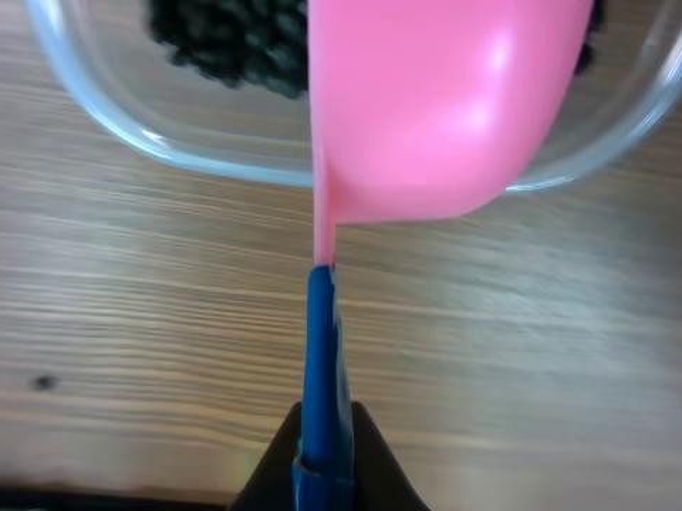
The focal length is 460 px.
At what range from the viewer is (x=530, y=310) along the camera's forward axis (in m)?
0.25

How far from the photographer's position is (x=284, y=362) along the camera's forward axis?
0.906 ft

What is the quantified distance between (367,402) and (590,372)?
5.27 inches

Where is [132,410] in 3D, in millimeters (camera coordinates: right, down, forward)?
(-141, 106, 309)

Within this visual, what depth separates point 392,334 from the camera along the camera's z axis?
260 mm

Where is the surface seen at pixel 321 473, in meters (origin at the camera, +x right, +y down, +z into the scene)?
(-0.003, 0.029, 0.062)

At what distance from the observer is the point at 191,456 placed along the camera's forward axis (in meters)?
0.34

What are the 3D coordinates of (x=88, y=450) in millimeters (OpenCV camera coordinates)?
(-189, 146, 338)

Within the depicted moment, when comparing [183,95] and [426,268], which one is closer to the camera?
[183,95]

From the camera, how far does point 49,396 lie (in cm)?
30.4

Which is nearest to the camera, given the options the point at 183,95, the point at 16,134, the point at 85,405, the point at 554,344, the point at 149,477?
the point at 183,95

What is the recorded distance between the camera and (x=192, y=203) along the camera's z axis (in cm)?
21.8

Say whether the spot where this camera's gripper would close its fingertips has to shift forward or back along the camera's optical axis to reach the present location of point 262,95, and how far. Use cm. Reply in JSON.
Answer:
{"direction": "forward", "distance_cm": 6.5}

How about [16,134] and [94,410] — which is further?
[94,410]

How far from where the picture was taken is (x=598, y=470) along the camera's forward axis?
1.072 ft

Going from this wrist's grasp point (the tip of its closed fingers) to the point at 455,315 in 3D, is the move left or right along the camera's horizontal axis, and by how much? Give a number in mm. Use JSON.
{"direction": "right", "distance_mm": 64}

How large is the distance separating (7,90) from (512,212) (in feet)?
0.75

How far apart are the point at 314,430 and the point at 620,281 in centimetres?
22.3

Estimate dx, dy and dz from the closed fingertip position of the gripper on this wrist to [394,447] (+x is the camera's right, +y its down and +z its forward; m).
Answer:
(0.039, 0.099, 0.225)

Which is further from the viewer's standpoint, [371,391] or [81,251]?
[371,391]

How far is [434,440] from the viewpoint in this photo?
12.37 inches

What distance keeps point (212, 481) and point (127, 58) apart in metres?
0.33

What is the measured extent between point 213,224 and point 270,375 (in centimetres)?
10.9

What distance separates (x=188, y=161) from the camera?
0.13 meters

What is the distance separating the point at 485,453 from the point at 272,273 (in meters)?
0.20

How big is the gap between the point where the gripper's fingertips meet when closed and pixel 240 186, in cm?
14.1

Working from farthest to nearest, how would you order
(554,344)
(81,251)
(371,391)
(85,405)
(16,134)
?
(85,405) > (371,391) > (554,344) > (81,251) > (16,134)
